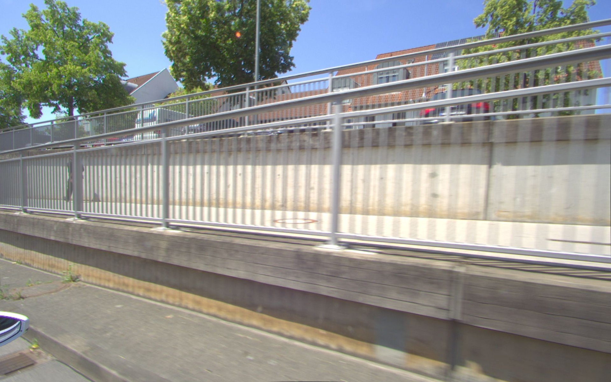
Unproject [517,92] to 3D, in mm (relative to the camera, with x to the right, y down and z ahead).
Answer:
(1342, -634, 1983)

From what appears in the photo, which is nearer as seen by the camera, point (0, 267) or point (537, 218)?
point (537, 218)

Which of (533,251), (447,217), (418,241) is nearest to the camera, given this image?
(533,251)

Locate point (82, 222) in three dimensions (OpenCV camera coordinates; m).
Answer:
(-3.50, 0.38, 4.90)

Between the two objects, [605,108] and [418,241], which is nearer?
[418,241]

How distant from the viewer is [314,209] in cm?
693

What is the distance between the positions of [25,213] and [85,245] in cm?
293

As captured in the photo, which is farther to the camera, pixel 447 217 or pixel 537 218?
pixel 447 217

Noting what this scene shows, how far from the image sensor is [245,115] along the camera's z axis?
319 centimetres

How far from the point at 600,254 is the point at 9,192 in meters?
10.2

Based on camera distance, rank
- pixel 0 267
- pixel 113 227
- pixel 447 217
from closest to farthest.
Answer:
1. pixel 113 227
2. pixel 447 217
3. pixel 0 267

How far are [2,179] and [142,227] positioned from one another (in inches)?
225

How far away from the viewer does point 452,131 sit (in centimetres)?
536

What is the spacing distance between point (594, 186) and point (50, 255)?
29.4ft

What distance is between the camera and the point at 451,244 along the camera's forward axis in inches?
124

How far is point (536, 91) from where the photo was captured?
6.35 feet

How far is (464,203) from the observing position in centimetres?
537

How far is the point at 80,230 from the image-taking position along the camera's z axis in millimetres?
4868

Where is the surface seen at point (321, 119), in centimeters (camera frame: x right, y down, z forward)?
(14, -66, 275)

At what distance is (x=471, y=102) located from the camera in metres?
2.12

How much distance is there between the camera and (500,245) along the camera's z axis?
3.07 m

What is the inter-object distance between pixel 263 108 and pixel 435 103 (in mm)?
1578

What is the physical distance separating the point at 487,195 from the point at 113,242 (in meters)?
5.77
